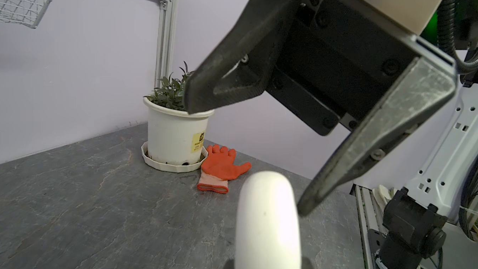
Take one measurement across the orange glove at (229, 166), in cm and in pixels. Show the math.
Real span ≈ 10.6 cm
Edge pixels: (208, 155), (243, 173)
Span in the image = √((243 - 208)² + (173 - 155)²) = 39 px
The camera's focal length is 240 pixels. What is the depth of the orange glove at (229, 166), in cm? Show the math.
Depth = focal length · real span / span in the image = 240 · 10.6 / 39 = 65.2 cm
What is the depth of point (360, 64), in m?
0.12
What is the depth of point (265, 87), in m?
0.16
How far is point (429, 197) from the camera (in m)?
0.38
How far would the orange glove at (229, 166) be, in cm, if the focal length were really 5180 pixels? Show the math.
Depth = focal length · real span / span in the image = 5180 · 10.6 / 39 = 1407.9 cm
